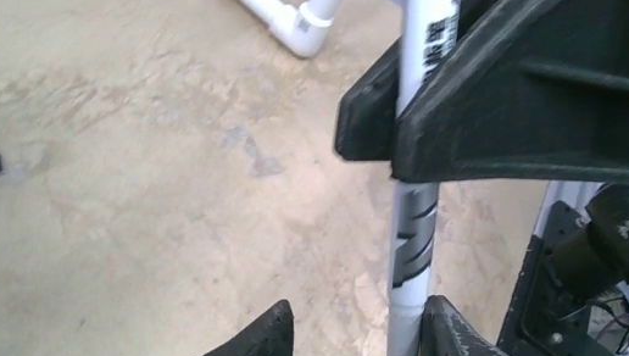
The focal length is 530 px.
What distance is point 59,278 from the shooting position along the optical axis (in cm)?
33.2

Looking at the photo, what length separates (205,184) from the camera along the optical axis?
41.1 centimetres

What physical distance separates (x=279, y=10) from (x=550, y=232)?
1.156 ft

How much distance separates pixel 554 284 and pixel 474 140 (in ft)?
1.41

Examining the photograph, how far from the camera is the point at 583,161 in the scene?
0.13 metres

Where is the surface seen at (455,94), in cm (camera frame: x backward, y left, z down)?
(-9.5, -2.6, -1.5)

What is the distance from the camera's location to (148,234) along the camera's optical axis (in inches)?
14.57

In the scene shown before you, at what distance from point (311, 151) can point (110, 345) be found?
0.23m

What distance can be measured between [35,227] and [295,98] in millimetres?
244

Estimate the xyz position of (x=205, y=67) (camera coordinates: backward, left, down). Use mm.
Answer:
(-484, 93, -95)

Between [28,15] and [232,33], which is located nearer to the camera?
[28,15]

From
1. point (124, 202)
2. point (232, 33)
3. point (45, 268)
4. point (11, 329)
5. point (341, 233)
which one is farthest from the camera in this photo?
point (232, 33)

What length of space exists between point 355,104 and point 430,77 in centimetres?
1.6

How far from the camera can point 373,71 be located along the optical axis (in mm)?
109

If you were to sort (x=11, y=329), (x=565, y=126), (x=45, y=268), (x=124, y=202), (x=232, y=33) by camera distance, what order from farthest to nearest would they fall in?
(x=232, y=33) > (x=124, y=202) > (x=45, y=268) > (x=11, y=329) > (x=565, y=126)

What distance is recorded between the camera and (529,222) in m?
0.53

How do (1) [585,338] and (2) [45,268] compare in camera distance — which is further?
(1) [585,338]

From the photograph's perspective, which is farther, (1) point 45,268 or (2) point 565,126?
(1) point 45,268

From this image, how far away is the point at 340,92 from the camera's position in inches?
21.11

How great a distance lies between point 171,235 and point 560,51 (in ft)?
1.02

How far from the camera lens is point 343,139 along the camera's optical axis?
10.7cm

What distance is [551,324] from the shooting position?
44.3cm

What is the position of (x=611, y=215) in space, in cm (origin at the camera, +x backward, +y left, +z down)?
(-40.8, -24.9, 3.0)
